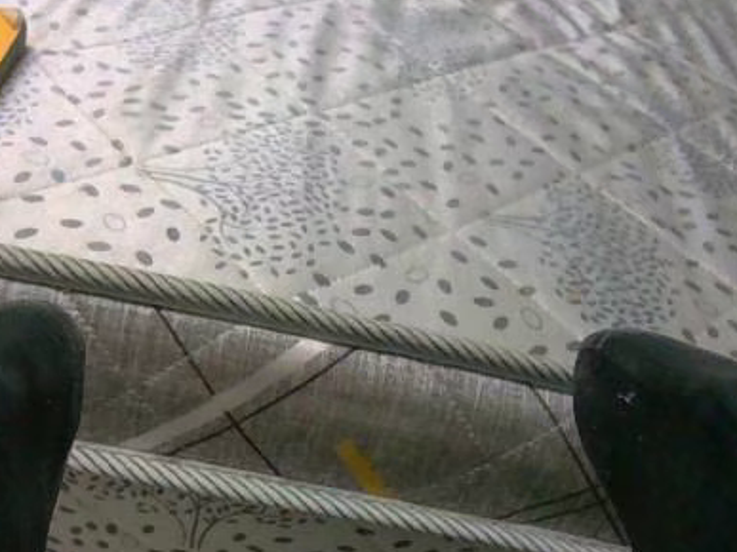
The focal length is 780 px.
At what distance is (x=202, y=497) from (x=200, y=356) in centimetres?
6.4

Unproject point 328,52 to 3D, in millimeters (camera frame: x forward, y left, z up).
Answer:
(430, 23, 122)

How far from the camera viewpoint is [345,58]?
1.412 ft

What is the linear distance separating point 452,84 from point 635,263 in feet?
0.475

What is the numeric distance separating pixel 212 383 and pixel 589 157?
0.246 meters

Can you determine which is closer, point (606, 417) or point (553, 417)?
point (606, 417)

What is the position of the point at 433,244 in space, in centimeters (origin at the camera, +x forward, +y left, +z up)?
(33.6, -2.7, 1.3)

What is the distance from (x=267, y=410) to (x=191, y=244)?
71 millimetres

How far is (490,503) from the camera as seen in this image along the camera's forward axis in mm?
307

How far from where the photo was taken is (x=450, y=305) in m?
0.312

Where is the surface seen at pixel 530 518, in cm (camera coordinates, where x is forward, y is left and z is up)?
(31.1, -6.3, -9.6)

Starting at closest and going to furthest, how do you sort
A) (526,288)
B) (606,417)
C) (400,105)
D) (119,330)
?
(606,417) → (119,330) → (526,288) → (400,105)

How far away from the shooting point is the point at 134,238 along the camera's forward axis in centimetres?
29.0

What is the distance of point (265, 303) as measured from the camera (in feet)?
0.934

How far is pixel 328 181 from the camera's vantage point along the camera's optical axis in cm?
34.7

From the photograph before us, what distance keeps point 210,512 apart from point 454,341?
12.2 centimetres

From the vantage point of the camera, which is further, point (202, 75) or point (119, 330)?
point (202, 75)

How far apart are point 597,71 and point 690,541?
45.9 centimetres

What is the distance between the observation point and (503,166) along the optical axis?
393 mm

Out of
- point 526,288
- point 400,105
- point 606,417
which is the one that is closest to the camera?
point 606,417

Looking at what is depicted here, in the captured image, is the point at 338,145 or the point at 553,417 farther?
the point at 338,145

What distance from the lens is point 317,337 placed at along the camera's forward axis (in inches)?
11.16

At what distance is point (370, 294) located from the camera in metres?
0.304
